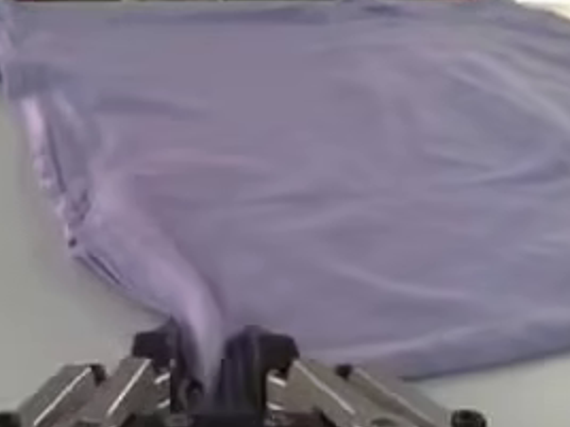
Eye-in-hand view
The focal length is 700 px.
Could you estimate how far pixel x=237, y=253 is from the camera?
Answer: about 29.3 cm
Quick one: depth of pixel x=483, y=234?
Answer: about 34.7 cm
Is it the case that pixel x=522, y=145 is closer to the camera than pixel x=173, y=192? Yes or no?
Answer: no
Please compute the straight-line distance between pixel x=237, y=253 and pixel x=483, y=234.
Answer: about 12.4 cm
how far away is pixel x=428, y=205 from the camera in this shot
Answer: about 36.0 cm
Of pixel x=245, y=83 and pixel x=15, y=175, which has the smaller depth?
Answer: pixel x=15, y=175
